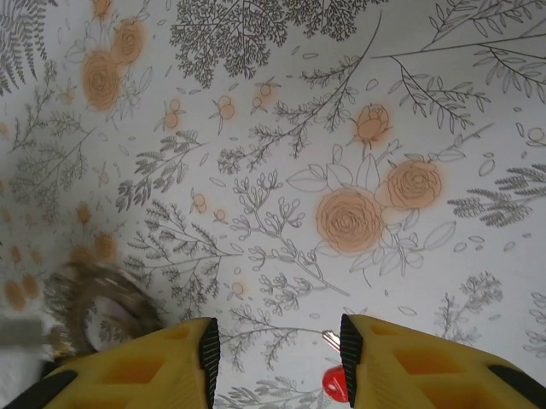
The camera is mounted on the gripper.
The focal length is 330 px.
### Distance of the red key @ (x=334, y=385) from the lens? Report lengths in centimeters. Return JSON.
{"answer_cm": 21.8}

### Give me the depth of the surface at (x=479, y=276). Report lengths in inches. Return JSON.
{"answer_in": 6.7}

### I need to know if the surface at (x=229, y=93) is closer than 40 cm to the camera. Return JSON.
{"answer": true}

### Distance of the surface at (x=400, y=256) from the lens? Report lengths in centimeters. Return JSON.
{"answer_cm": 18.6}

